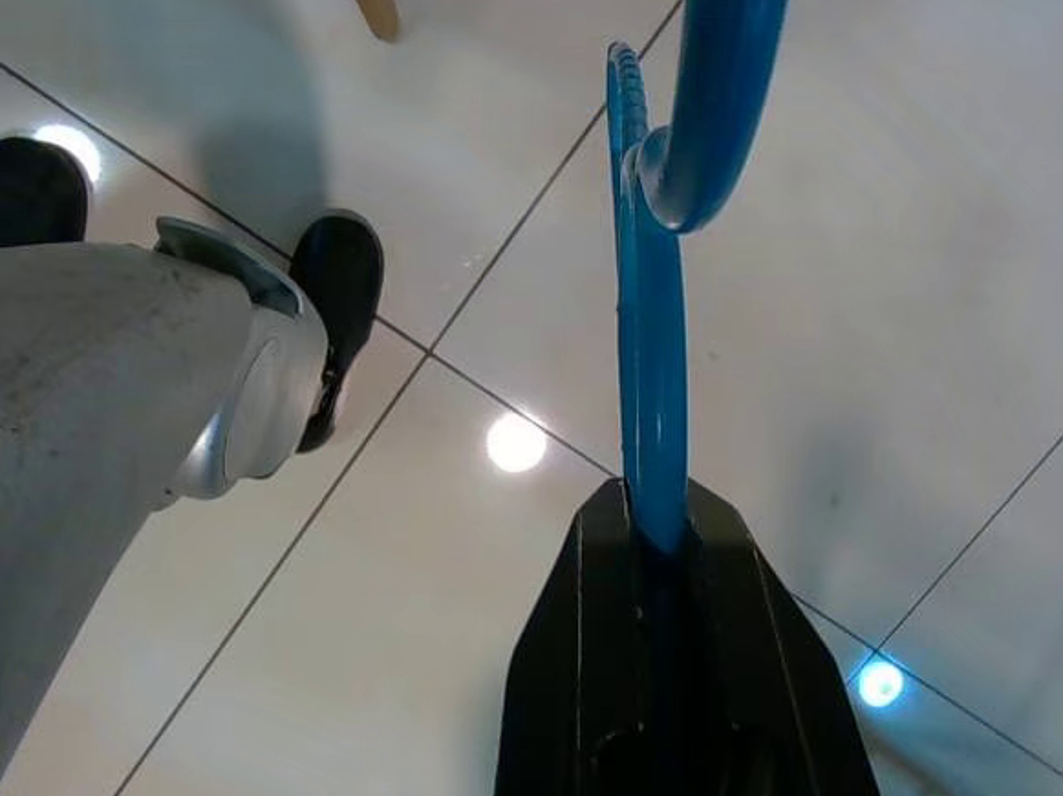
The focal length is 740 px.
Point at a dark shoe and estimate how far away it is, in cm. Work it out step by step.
Position in the image: (335, 268)
Edges: (335, 213), (335, 419)
Apparent span = 419 − 213 = 206 px
Real span ≈ 16.8 cm
Depth = focal length × real span ÷ apparent span = 740 × 16.8 ÷ 206 = 60.3 cm
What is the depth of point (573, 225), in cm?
61.3
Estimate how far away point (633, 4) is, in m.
0.56
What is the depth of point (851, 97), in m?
0.60
